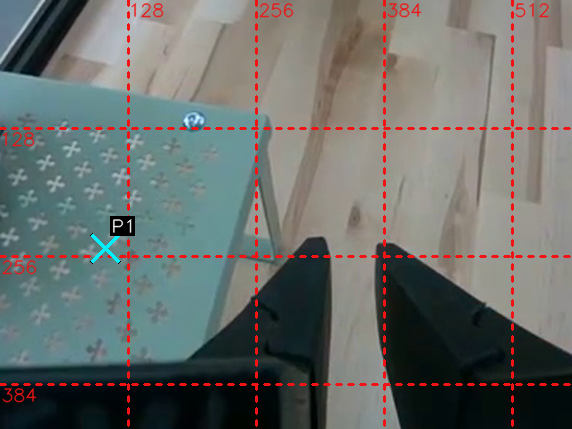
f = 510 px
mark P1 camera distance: 18.2 centimeters.
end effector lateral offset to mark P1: Left 8.5 centimeters.
